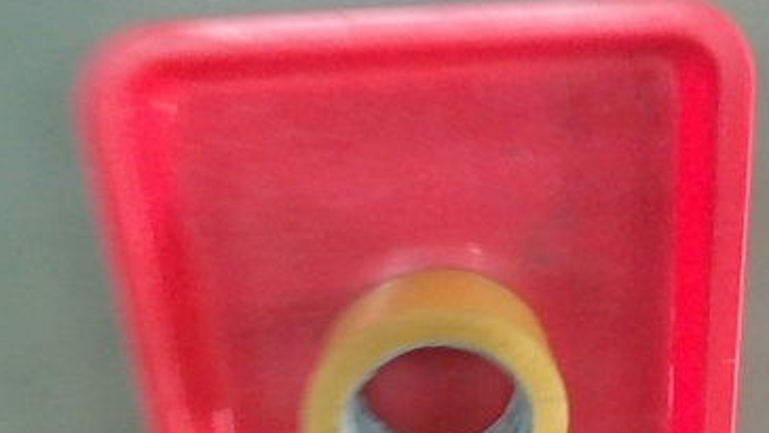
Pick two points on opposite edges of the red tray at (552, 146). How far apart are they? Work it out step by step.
Actual size ~ 26.7 cm
Edges: (136, 365), (739, 330)
Size in pixels = sqrt((739 - 136)**2 + (365 - 330)**2) = 604 px
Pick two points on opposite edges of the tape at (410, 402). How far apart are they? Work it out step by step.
Actual size ~ 11.2 cm
Edges: (303, 402), (567, 402)
Size in pixels = 567 - 303 = 264 px
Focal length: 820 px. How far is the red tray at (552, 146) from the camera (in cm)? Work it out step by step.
Distance from the camera = focal length * actual size / size in pixels = 820 * 26.7 / 604 = 36.2 cm
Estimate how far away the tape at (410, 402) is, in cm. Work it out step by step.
Distance from the camera = focal length * actual size / size in pixels = 820 * 11.2 / 264 = 34.8 cm
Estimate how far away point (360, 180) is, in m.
0.358
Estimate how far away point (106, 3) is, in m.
0.326
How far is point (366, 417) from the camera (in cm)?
39.3
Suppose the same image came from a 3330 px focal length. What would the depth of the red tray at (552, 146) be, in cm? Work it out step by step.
Distance from the camera = focal length * actual size / size in pixels = 3330 * 26.7 / 604 = 147.2 cm
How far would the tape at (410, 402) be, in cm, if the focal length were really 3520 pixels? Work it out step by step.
Distance from the camera = focal length * actual size / size in pixels = 3520 * 11.2 / 264 = 149.3 cm
